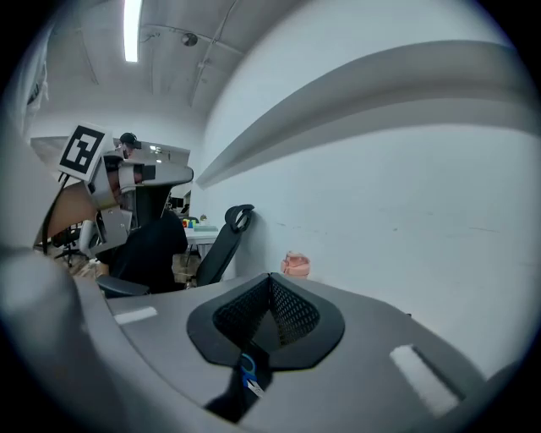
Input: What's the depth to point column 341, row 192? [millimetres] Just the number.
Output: 404
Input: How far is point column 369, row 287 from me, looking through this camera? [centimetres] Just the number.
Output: 30.9
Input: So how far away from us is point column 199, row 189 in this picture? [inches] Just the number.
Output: 83.7
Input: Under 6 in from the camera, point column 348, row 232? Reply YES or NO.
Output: NO
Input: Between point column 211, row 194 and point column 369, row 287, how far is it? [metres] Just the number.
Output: 1.828
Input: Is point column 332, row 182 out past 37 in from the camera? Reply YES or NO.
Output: NO
